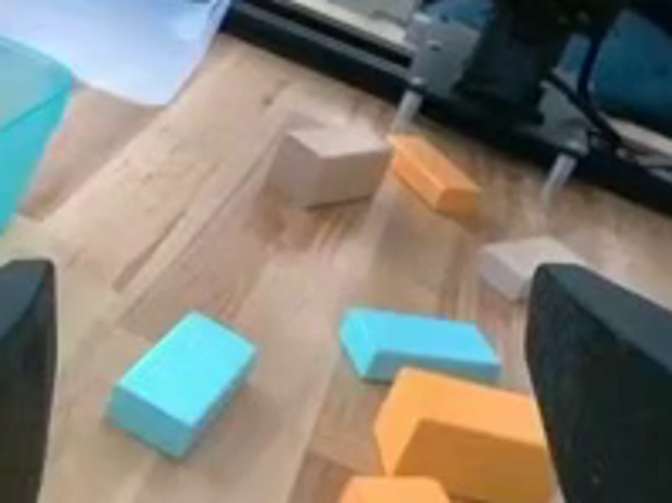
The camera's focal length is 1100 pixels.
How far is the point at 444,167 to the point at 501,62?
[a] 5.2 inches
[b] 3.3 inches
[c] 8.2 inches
[a]
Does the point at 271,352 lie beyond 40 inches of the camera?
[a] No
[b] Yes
[a]
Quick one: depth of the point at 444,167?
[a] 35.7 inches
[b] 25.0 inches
[b]
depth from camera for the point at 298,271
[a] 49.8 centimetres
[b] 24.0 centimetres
[a]
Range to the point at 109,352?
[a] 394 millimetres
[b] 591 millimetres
[a]
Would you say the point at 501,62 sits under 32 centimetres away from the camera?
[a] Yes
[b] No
[b]
